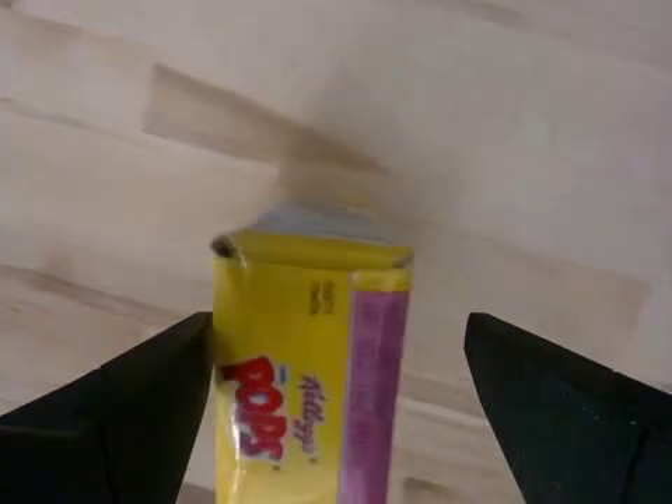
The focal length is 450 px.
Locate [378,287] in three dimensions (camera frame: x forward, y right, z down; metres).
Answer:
(0.086, 0.008, 0.007)

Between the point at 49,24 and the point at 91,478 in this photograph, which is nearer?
the point at 91,478

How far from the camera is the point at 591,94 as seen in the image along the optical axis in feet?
0.66

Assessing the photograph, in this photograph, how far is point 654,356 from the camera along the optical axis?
22.4cm

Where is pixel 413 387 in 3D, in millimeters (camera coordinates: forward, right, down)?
(232, 39, 68)

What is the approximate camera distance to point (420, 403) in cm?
23.4

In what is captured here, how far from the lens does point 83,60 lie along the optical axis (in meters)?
0.21

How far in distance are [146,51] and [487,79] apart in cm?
15.5

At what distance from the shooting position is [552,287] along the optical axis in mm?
219

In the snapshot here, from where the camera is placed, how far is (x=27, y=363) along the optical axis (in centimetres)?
23.9

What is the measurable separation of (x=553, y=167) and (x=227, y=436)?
0.596 feet

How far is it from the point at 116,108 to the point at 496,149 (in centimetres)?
17.8

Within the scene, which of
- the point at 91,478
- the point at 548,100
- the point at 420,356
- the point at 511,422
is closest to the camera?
the point at 91,478

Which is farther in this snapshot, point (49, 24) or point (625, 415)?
point (49, 24)

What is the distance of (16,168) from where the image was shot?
0.716ft

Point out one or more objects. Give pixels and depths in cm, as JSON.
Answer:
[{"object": "glossy yellow cardboard box", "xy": [305, 370], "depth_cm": 9.0}]

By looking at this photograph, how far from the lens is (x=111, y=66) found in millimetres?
207

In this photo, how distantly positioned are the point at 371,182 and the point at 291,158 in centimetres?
3.9
